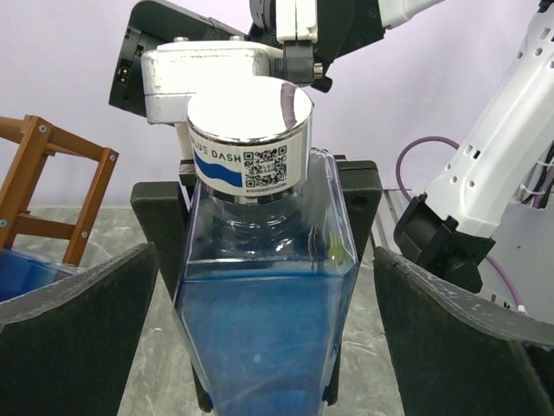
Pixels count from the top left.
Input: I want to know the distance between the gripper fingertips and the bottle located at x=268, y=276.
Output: around 4.2 centimeters
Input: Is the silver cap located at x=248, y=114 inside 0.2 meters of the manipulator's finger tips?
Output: yes
